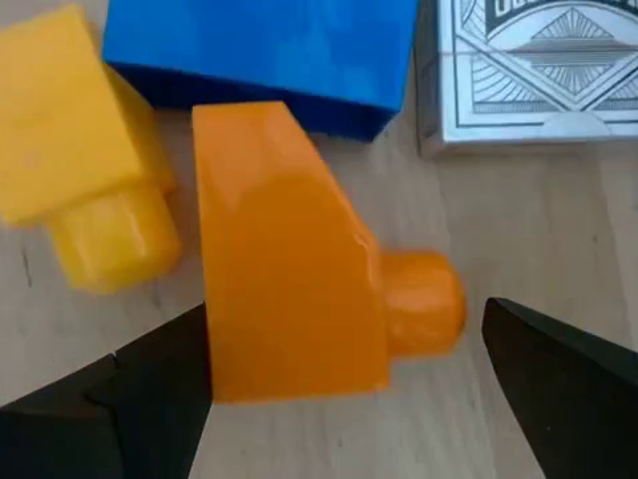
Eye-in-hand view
Query: Compared with the yellow brick near (59, 139), which side edge of the frame is the blue brick near (263, 55) closer to, right or left? Answer in JSON.
Result: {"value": "right"}
Query: In 'from the camera, the white printed packet near (562, 67) is on the ___ of the blue brick near (263, 55)', which option is correct, right or left? Answer in JSON.
Result: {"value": "right"}
Query: Of right or left, which half of the picture lacks the yellow brick near (59, 139)? Answer in JSON.
Result: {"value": "right"}
Query: If the items were numbered upward starting from the bottom of the picture, which of the white printed packet near (562, 67) or the yellow brick near (59, 139) gets the larger number? Answer in JSON.
Result: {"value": "the white printed packet"}
Query: If the arm is centered on the orange brick near (285, 253) and needs to be centered on the white printed packet near (562, 67), does it move left or right in the camera view? Answer in JSON.
Result: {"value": "right"}
